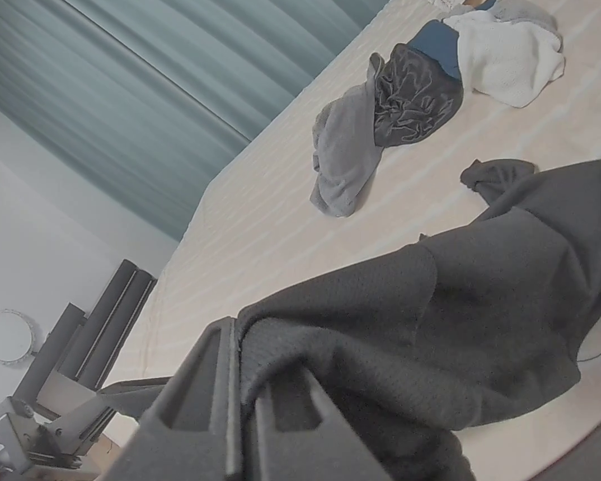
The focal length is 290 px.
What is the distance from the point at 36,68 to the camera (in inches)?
55.35

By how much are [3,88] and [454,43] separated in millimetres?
3427

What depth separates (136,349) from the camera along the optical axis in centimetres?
96.5

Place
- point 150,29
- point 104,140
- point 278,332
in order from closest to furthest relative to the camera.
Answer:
point 278,332, point 150,29, point 104,140

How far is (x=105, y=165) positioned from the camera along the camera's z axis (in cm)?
216.4

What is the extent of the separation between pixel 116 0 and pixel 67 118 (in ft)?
4.048

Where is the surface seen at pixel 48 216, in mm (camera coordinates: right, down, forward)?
(-2521, -115, 2256)

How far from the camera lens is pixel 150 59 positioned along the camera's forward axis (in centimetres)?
139.9

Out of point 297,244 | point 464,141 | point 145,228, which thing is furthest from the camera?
point 145,228

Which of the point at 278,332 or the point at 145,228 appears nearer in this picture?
the point at 278,332

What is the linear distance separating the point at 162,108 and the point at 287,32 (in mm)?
1010

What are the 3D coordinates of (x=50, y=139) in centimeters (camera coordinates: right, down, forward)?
(-238.5, -87.0, 199.3)

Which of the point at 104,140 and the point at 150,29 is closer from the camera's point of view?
the point at 150,29

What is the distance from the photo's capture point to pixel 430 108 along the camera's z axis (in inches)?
16.94

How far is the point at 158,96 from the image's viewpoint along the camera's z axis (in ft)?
5.237

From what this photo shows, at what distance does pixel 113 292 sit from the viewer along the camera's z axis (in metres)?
2.317

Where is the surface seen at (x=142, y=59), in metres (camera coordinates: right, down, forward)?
(-0.971, -1.120, 1.396)

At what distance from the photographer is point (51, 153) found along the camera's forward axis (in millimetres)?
2139

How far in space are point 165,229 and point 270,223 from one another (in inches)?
95.18

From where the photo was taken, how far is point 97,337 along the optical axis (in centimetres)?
208.4

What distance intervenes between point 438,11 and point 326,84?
0.510 m

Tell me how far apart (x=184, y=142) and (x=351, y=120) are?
1.745m
